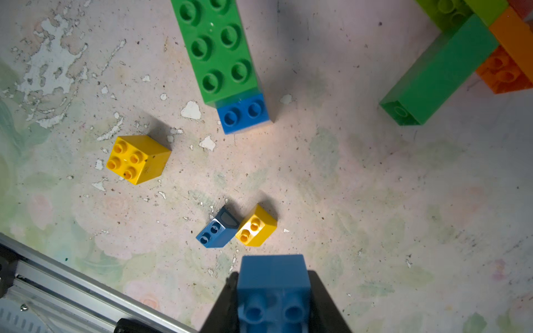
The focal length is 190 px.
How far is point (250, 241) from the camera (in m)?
0.196
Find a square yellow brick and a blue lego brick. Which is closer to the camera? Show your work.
Square yellow brick: at (258, 224), depth ≈ 18.6 cm
Blue lego brick: at (273, 283), depth ≈ 7.6 cm
Compare the depths: 7.6 < 18.6
Closer to the camera: blue lego brick
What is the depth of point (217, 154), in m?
0.209
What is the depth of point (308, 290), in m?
0.076
